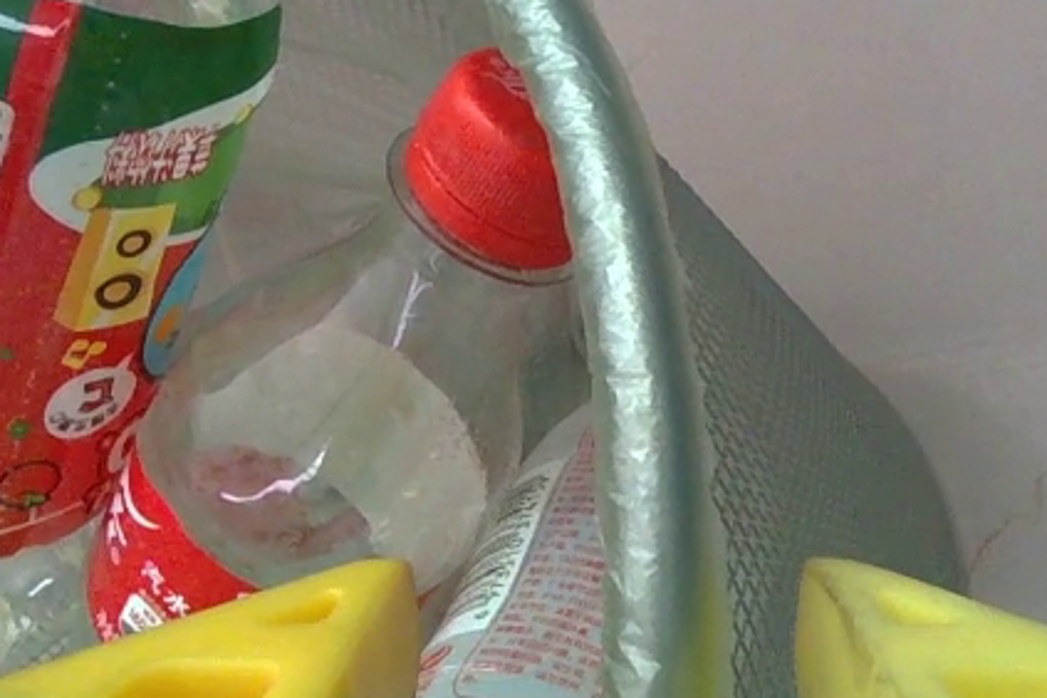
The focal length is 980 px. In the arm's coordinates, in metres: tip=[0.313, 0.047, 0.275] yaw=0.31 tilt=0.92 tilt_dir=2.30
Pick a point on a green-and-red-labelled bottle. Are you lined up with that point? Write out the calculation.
Green-and-red-labelled bottle: pixel (45, 35)
Where the gripper would land if it went straight down: (994, 613)
Error right in the image ≈ -0.067 m
Error up in the image ≈ 0.068 m
Image right, in the arm's axes = (cos(yaw), sin(yaw)) = (cos(0.31), sin(0.31)) = (0.952, 0.305)
Image up, in the arm's axes = (-sin(yaw), cos(yaw)) = (-0.305, 0.952)
Move = error right * image right + error up * image up = -0.067 * (0.952, 0.305) + 0.068 * (-0.305, 0.952) = (-0.085, 0.044) m
New position = tip + move = (0.313, 0.047) + (-0.085, 0.044) = (0.228, 0.091) m
Distance to move = sqrt((-0.085)^2 + 0.044^2) = 0.096 m
Lined up (within 0.02 m)? 0.096 >= 0.02, so no
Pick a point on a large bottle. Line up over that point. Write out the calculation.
Large bottle: pixel (332, 422)
Where the gripper would land if it went straight down: (994, 613)
Error right in the image ≈ -0.059 m
Error up in the image ≈ 0.026 m
Image right, in the arm's axes = (cos(yaw), sin(yaw)) = (cos(0.31), sin(0.31)) = (0.952, 0.305)
Image up, in the arm's axes = (-sin(yaw), cos(yaw)) = (-0.305, 0.952)
Move = error right * image right + error up * image up = -0.059 * (0.952, 0.305) + 0.026 * (-0.305, 0.952) = (-0.064, 0.007) m
New position = tip + move = (0.313, 0.047) + (-0.064, 0.007) = (0.249, 0.054) m
Distance to move = sqrt((-0.064)^2 + 0.007^2) = 0.064 m
Lined up before moving (within 0.02 m)? 0.064 >= 0.02, so no
